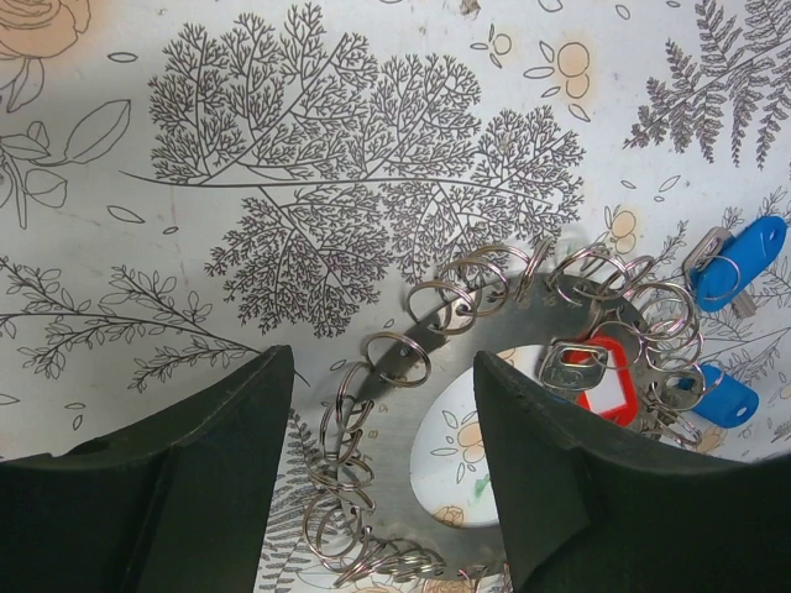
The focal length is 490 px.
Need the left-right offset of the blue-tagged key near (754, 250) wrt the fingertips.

147 millimeters right

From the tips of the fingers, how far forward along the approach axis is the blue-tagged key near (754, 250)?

56 millimeters

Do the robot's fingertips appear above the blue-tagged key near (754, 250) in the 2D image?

no

